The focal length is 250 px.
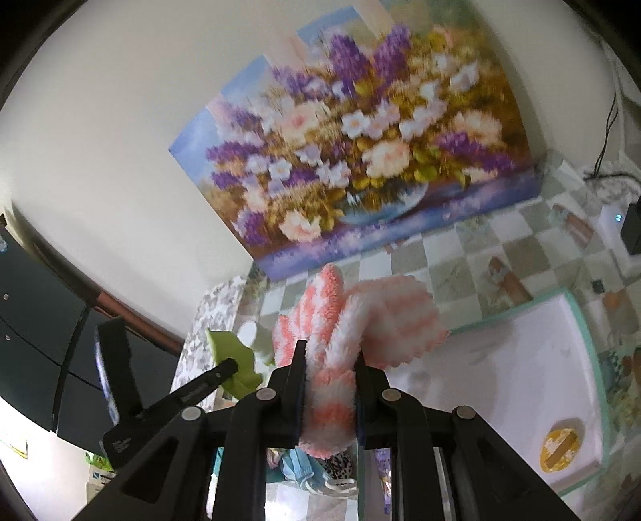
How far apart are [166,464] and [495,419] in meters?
0.29

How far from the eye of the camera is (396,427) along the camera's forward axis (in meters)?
0.06

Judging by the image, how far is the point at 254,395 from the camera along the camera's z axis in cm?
7.4

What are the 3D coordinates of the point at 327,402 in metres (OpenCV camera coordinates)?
(0.001, 0.043, 0.081)

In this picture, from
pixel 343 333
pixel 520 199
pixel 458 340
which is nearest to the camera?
pixel 343 333

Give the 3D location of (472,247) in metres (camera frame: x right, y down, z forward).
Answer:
(0.223, -0.052, 0.321)

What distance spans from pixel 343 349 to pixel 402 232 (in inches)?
13.95

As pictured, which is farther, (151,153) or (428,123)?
(151,153)

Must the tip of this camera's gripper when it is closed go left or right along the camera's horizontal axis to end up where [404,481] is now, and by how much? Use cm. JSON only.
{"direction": "right", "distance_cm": 1.7}

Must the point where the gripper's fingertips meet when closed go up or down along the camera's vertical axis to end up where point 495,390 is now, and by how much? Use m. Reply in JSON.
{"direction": "down", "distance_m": 0.084}

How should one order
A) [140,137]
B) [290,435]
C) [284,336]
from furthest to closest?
[140,137], [284,336], [290,435]

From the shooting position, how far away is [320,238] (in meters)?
0.46

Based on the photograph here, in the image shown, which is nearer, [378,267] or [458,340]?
[458,340]

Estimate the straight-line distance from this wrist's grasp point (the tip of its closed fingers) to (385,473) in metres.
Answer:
0.21

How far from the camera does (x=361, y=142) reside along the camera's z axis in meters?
0.32

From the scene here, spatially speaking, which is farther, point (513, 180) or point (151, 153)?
point (151, 153)

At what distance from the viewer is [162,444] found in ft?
0.15

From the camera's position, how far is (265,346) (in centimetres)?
35.2

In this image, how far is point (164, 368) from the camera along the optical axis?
1.26 m

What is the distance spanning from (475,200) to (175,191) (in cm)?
64.6

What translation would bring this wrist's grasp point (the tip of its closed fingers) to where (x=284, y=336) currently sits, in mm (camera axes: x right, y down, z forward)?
(-24, -6, 8)

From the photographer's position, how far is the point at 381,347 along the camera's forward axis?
0.12 m

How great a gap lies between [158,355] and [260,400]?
5.348 ft

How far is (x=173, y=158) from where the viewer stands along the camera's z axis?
42.5cm

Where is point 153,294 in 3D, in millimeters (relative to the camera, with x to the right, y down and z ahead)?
(-815, 59, 962)

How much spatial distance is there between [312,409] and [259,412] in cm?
2.2

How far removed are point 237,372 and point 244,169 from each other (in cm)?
33.9
